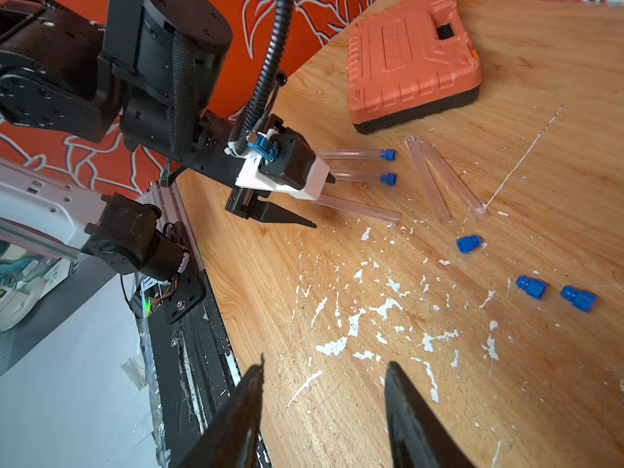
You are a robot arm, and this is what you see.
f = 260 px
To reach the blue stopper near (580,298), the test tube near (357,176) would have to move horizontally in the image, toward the right.
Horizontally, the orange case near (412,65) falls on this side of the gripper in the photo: right
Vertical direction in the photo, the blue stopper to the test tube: up.
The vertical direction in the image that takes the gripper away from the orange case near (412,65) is down.
